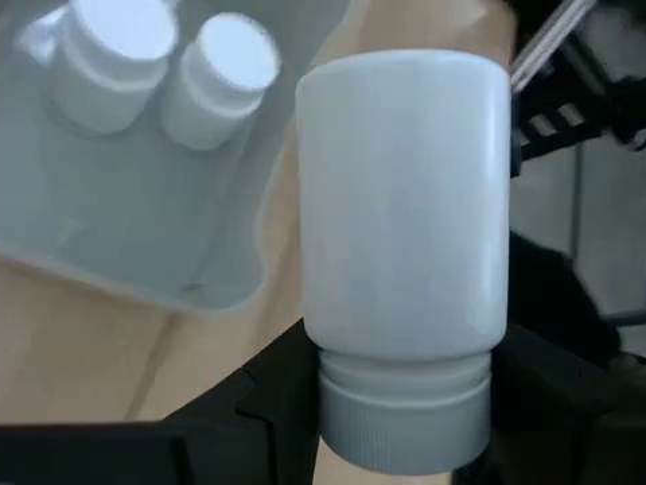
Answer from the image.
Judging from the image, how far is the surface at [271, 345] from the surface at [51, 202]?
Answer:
approx. 16.9 centimetres
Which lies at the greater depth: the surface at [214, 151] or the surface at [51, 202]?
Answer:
the surface at [214, 151]
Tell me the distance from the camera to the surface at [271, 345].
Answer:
approx. 8.4 centimetres
